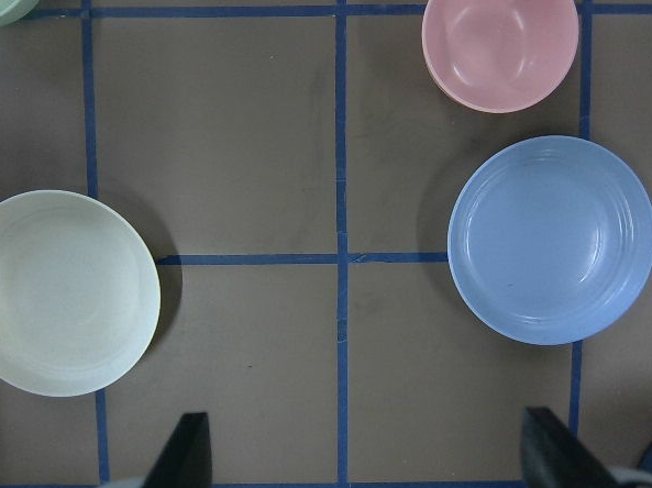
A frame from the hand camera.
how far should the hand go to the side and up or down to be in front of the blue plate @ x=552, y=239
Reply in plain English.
Needs 8.4 inches right and 0.7 inches up to point at the blue plate.
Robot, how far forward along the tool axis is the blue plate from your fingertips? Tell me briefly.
13.9 inches more.
